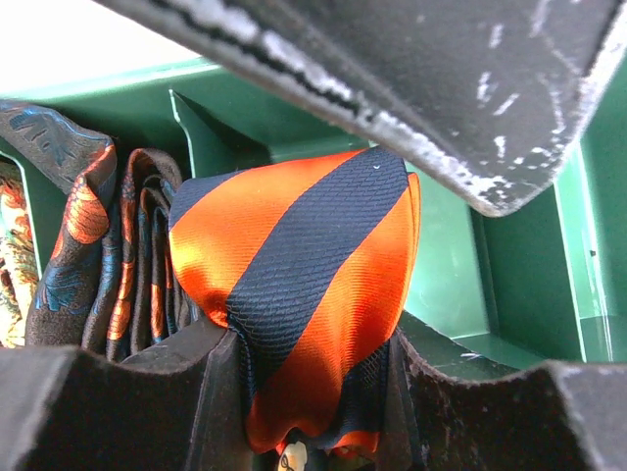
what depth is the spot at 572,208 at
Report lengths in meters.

0.190 meters

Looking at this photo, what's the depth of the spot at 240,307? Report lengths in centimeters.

8.6 centimeters

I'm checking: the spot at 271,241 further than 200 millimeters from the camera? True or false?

false

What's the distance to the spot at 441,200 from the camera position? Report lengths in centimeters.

19.3 centimeters

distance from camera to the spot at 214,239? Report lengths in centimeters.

9.0 centimeters

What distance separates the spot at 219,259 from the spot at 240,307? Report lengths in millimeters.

12 millimeters

